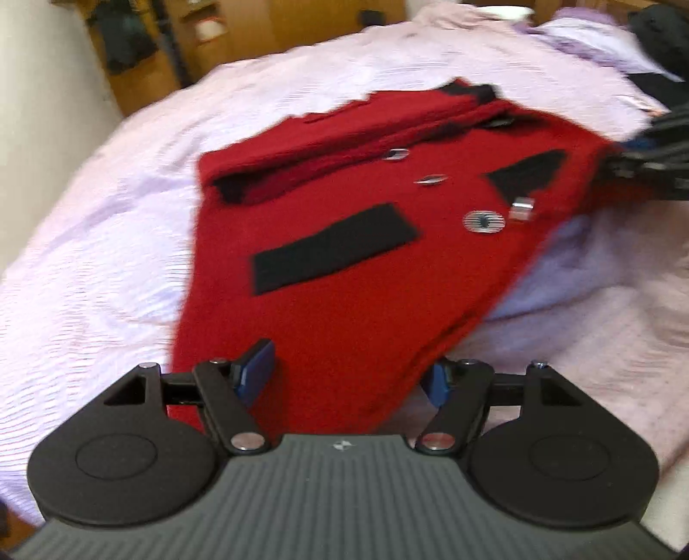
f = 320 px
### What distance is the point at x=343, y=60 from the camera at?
776 mm

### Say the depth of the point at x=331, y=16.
2115 mm

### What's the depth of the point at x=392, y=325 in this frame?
161 mm

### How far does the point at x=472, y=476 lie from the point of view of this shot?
50 mm

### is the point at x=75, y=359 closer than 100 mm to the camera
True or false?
False

